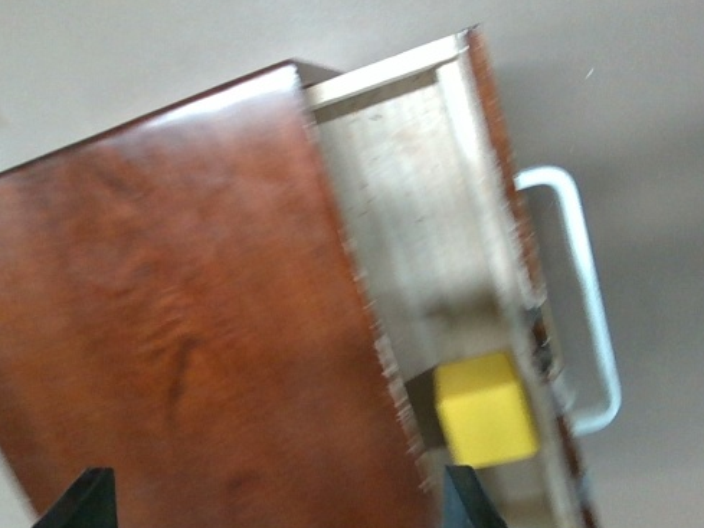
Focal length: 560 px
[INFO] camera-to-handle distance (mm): 483
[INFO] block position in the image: (484, 409)
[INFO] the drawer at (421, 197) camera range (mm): 335
